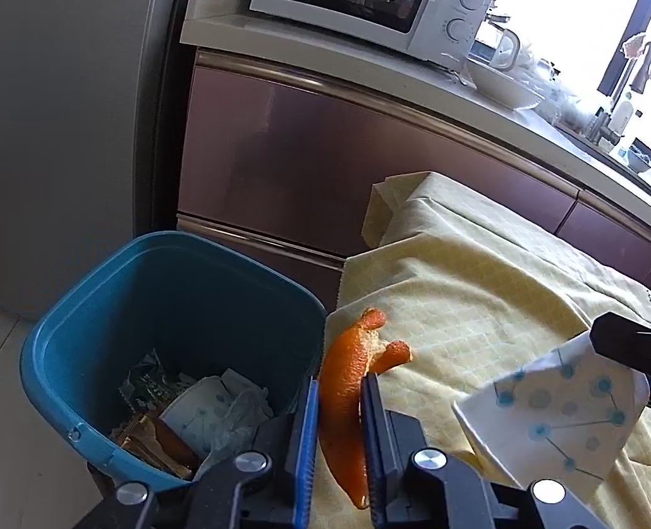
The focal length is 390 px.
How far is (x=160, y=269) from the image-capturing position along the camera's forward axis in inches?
12.95

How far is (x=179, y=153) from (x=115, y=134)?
0.16 meters

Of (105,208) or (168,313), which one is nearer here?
(168,313)

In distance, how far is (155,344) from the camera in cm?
37.5

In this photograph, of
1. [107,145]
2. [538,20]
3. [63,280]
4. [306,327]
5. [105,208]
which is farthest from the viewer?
[538,20]

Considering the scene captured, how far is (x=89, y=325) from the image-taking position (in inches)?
10.68

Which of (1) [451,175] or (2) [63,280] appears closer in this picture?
(1) [451,175]

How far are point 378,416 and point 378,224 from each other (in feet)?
1.52

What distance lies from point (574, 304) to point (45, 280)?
3.207 ft

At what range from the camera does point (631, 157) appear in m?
1.05

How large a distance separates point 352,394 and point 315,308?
19.1cm

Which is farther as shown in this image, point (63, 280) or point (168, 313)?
point (63, 280)

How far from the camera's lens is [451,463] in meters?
0.07

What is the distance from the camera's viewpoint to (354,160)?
632 mm

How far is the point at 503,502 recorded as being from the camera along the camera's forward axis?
0.07 metres

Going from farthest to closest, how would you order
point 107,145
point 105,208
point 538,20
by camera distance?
1. point 538,20
2. point 105,208
3. point 107,145

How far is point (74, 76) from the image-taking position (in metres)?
0.46

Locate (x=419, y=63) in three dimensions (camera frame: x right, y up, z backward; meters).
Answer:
(0.195, 0.427, -0.729)

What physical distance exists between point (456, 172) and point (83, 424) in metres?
0.63

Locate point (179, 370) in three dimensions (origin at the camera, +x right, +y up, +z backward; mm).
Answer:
(-164, -117, -403)

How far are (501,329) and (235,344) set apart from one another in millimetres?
241

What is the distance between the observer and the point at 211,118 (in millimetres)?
599

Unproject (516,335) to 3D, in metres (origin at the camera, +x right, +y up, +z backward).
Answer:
(0.146, -0.053, -0.269)
